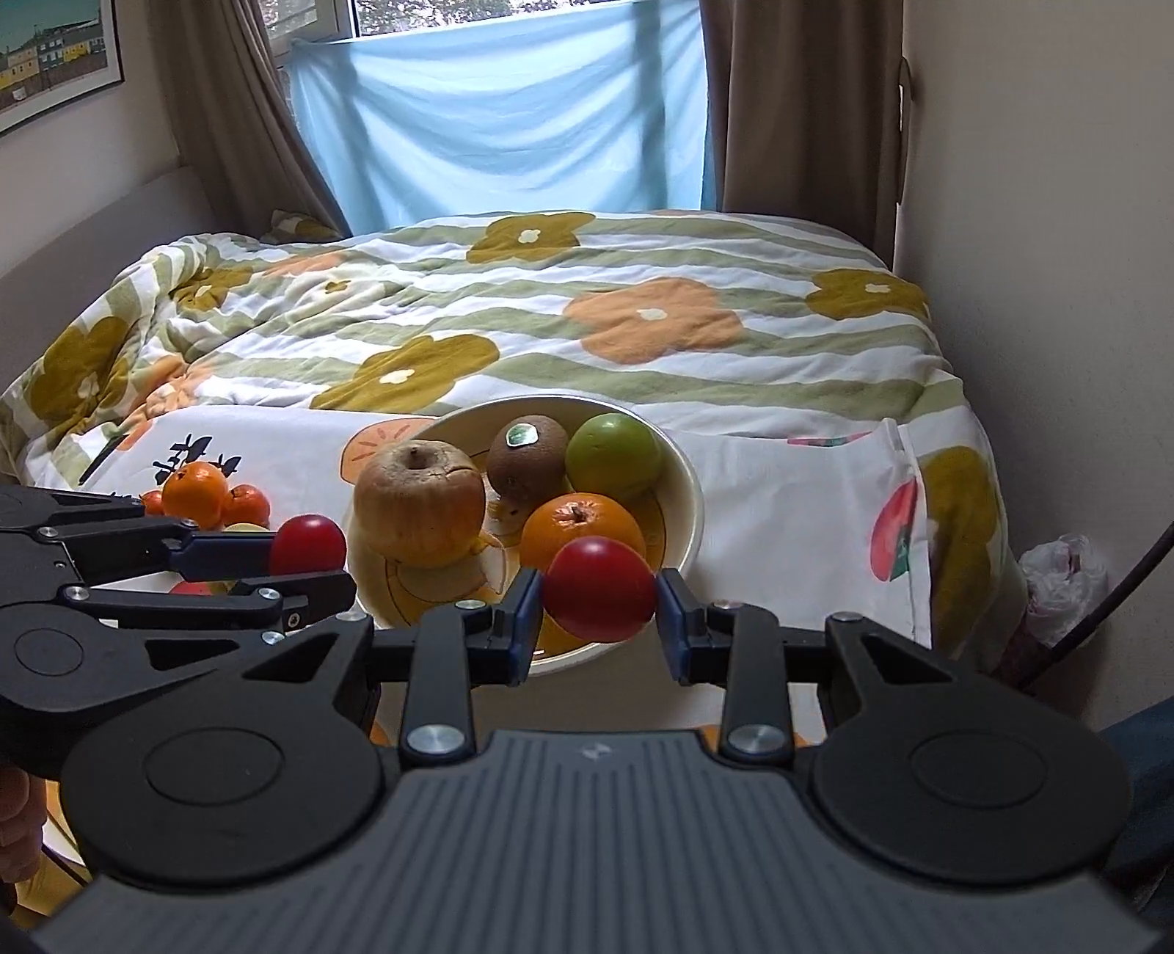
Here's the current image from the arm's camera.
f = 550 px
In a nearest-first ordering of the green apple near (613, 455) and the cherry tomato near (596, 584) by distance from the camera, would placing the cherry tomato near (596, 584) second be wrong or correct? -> Wrong.
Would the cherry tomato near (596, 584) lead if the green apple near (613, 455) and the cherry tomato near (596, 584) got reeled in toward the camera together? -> Yes.
